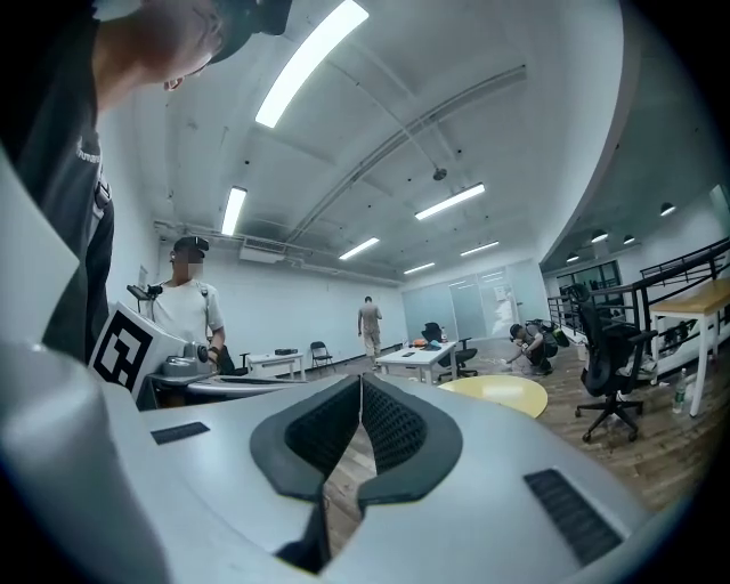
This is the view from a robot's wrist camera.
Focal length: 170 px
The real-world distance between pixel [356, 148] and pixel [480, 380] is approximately 293.9 cm.
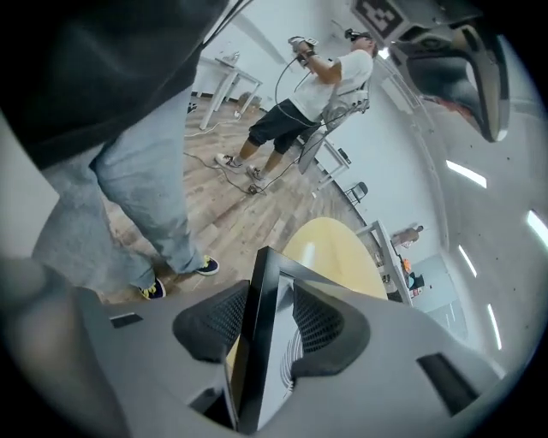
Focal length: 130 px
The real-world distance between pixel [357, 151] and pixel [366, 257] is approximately 418.7 cm.
